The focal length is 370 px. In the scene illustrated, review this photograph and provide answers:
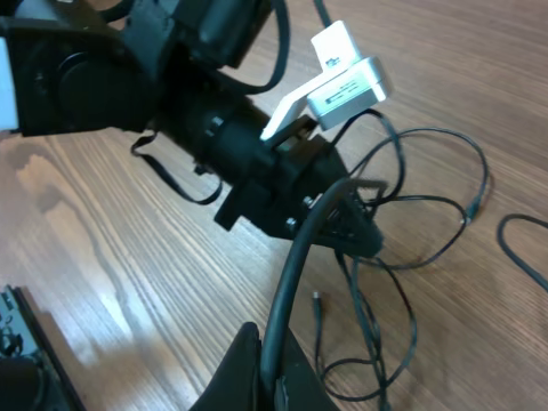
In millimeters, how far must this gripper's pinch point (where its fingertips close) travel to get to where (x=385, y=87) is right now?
156

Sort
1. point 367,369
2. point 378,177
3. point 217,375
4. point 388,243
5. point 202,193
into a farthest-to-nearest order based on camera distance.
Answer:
1. point 202,193
2. point 378,177
3. point 388,243
4. point 367,369
5. point 217,375

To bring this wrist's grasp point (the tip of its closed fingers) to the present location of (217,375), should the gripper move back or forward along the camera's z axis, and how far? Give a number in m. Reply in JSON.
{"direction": "back", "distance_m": 0.028}

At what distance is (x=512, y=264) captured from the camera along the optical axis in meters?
0.340

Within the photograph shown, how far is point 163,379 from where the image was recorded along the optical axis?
395mm

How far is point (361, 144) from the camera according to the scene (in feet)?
1.418

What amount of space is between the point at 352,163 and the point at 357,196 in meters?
0.183

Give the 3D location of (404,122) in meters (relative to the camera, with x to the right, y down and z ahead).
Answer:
(0.150, -0.095, 0.426)

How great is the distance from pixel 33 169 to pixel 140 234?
0.264 metres

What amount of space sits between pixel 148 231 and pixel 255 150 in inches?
11.54

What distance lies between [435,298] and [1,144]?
72.7cm

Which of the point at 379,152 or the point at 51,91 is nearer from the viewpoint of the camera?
the point at 51,91

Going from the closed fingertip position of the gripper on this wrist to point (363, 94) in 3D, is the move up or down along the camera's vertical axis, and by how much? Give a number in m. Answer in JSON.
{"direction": "up", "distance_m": 0.095}

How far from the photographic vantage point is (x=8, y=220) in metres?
0.562

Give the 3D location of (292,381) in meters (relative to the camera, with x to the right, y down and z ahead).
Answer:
(0.003, 0.030, 0.064)

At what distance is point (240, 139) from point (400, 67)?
31.1cm

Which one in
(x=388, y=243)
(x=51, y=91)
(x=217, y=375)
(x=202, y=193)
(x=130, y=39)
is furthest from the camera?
(x=202, y=193)

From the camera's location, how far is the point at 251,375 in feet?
0.220

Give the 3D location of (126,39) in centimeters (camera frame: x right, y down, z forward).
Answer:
(-9.2, -10.3, 22.7)

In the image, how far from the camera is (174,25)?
8.31 inches

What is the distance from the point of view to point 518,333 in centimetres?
31.8

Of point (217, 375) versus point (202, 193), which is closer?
point (217, 375)

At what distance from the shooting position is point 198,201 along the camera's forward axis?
42.9 cm

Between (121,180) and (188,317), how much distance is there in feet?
0.752

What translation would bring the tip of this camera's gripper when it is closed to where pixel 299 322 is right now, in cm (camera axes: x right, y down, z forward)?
(2.8, 8.4, 28.1)

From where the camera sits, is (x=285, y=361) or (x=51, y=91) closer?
(x=285, y=361)

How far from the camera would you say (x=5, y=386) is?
1.182 feet
